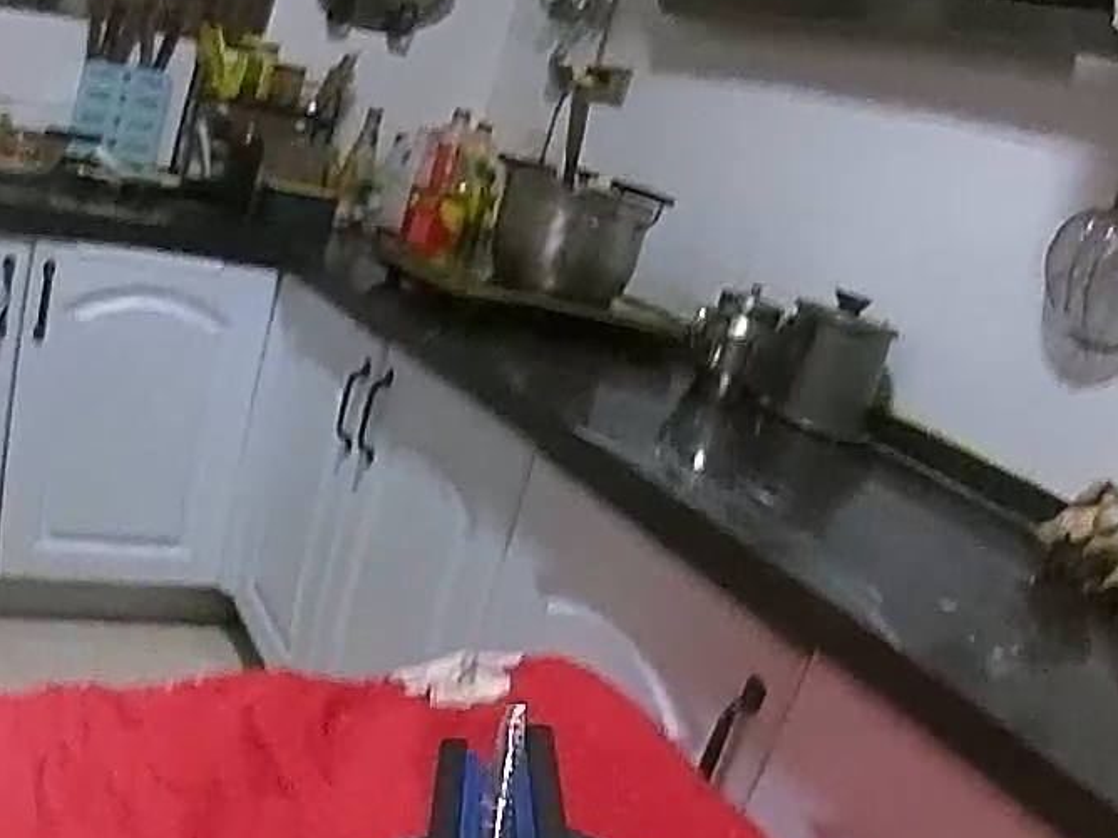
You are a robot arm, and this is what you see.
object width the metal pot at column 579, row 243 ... 206 millimeters
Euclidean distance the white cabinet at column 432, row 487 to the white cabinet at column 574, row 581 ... 303 millimeters
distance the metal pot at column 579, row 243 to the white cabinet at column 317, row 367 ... 420 millimeters
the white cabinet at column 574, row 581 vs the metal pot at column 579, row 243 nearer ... the white cabinet
